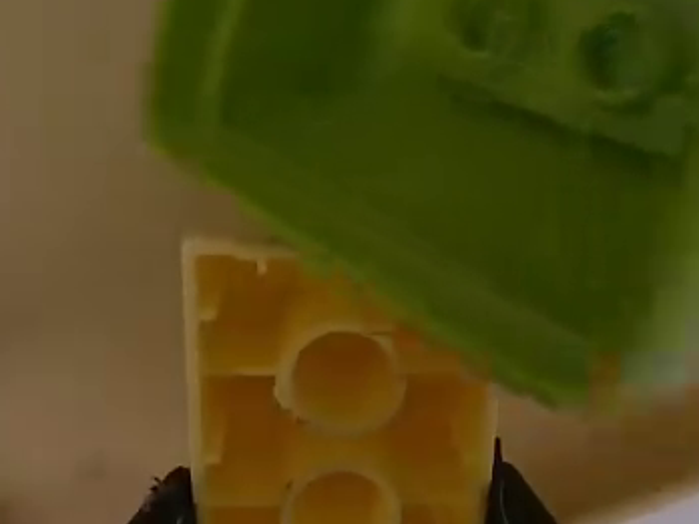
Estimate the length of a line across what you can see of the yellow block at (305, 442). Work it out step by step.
Actual size ≈ 3.3 cm
Endpoints: (191, 445), (492, 439)
Apparent size = sqrt((492 - 191)^2 + (445 - 439)^2) = 301 px
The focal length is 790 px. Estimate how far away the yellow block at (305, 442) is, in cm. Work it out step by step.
Depth = focal length * actual size / apparent size = 790 * 3.3 / 301 = 8.7 cm
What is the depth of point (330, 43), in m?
0.096
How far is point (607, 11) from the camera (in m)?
0.079
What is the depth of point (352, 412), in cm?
8.6
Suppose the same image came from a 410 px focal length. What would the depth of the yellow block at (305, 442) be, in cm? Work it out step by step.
Depth = focal length * actual size / apparent size = 410 * 3.3 / 301 = 4.5 cm
